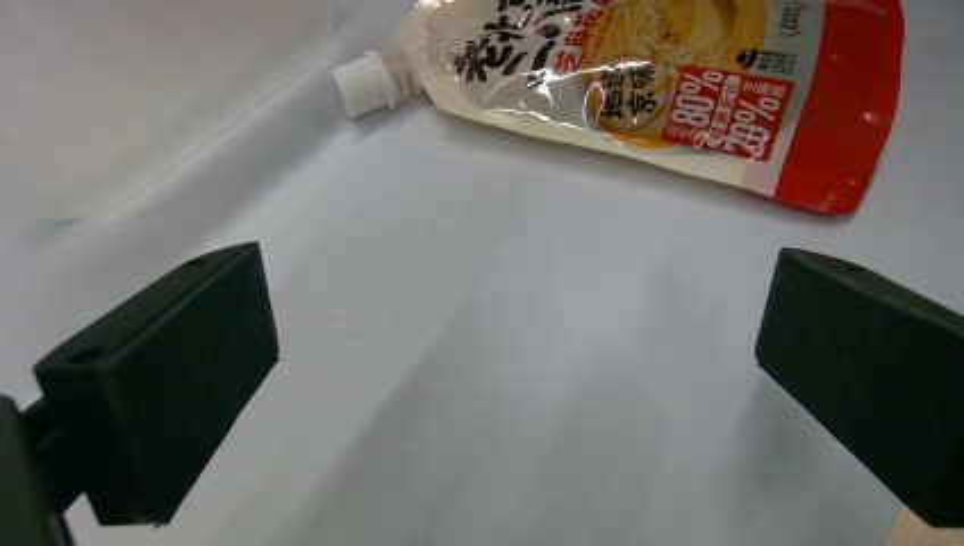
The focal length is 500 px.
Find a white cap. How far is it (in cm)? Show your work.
Pixel: (362, 76)
Edges: (341, 95), (390, 75)
Span in the image = sqrt((390 - 341)^2 + (95 - 75)^2) = 53 px
True span: about 1.8 cm
Depth = focal length * true span / span in the image = 500 * 1.8 / 53 = 17.0 cm
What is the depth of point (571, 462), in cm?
11.5
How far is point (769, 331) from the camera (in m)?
0.084
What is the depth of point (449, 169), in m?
0.163
